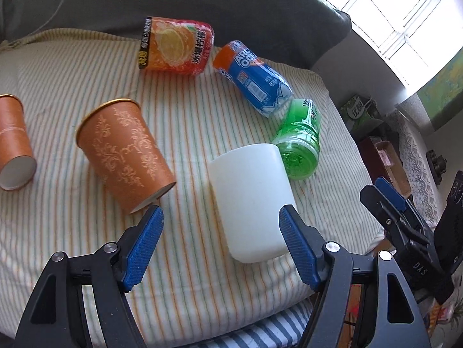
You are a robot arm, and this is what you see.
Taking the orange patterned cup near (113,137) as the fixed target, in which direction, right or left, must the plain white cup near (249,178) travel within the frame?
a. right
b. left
b
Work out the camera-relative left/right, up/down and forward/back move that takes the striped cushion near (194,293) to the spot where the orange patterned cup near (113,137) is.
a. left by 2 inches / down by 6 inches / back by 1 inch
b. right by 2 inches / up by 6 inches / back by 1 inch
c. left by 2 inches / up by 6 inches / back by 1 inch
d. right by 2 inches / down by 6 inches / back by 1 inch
c
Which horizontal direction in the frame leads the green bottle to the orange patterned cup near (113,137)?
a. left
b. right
a
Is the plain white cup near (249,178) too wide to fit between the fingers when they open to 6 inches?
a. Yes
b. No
b
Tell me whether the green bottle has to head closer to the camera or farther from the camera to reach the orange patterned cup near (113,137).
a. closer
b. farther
a
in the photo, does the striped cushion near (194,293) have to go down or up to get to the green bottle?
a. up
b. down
a
